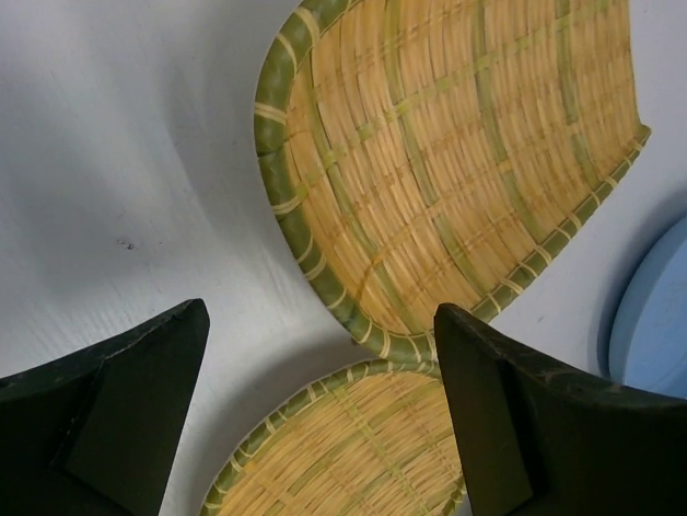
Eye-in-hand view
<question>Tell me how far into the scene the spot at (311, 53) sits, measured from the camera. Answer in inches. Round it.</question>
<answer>I'd estimate 6 inches.</answer>
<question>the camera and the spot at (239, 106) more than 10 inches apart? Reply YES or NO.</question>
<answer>NO</answer>
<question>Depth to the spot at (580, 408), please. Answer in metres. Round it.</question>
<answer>0.06 metres from the camera.</answer>
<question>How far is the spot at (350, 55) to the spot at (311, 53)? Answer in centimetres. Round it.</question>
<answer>That's roughly 2 centimetres.</answer>
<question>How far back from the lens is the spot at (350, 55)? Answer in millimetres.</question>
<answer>It's about 158 millimetres away.</answer>
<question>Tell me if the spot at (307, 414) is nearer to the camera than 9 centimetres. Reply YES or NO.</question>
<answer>NO</answer>
